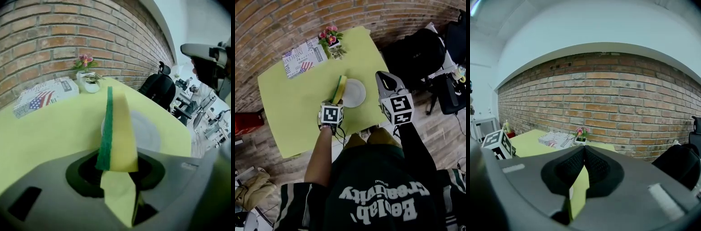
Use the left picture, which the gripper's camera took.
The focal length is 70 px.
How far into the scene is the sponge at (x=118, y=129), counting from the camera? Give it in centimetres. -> 9.6 centimetres
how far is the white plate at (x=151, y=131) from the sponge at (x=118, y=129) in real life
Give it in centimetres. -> 12.2 centimetres
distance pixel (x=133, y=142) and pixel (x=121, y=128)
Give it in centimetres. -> 2.5 centimetres
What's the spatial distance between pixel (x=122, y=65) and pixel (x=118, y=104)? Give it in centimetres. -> 53.3 centimetres
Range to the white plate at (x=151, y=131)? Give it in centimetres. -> 17.1 centimetres
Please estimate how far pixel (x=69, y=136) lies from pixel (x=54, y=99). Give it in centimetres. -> 15.2 centimetres
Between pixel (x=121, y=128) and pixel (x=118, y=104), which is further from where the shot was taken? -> Pixel (x=118, y=104)
